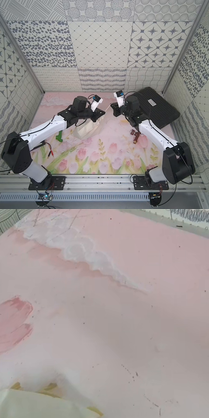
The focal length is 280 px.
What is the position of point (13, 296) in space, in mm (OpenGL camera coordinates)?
(-172, 34, -552)

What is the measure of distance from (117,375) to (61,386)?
80mm

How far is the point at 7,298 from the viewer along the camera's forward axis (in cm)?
55.5

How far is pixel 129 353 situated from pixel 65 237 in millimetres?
322

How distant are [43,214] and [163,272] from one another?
0.382 meters

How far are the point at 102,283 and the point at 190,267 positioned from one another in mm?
158

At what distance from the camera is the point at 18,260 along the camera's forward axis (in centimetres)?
61.8

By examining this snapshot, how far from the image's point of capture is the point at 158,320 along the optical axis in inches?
16.50

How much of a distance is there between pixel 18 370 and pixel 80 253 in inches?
9.57

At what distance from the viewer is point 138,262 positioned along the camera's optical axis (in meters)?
0.503

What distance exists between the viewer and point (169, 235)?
1.703 ft

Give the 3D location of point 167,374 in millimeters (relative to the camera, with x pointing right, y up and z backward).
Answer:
(84, -72, -368)

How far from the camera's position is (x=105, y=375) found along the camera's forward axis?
39.6cm

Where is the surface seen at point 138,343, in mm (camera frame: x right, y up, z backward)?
(52, -39, -408)

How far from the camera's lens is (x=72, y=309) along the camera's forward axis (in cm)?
48.6

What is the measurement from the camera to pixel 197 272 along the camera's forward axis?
447mm

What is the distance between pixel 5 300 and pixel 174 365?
34.6 cm

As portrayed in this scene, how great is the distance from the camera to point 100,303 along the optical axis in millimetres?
475

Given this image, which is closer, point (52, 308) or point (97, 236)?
point (52, 308)
